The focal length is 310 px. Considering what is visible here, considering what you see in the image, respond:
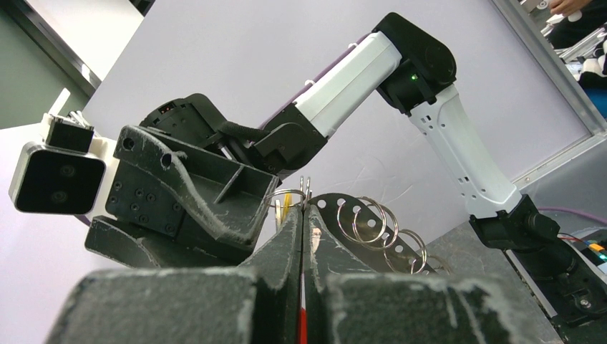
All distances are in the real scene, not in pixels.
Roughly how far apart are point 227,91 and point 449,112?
58.7cm

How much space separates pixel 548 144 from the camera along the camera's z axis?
0.70 metres

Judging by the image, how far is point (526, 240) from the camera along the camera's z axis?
0.43 meters

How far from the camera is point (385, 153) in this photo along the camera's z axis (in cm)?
78.5

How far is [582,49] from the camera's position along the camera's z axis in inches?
41.13

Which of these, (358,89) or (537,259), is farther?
(537,259)

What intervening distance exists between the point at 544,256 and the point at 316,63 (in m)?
0.59

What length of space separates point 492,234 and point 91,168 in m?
0.50

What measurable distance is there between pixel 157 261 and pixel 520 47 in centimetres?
79.4

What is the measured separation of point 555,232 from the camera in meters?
0.43

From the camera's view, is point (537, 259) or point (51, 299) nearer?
point (537, 259)

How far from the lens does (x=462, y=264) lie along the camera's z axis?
641 mm

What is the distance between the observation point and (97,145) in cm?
21.3

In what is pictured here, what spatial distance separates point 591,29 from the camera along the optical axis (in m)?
1.11

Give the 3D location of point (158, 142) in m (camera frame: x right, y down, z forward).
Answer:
(-0.088, -0.018, 0.180)

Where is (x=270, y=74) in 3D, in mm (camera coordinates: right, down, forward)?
(-97, -252, 788)

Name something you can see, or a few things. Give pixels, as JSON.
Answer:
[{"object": "yellow key", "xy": [286, 203]}, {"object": "red tag", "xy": [301, 331]}, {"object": "keyring", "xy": [307, 188]}]

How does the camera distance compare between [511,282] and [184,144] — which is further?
[511,282]
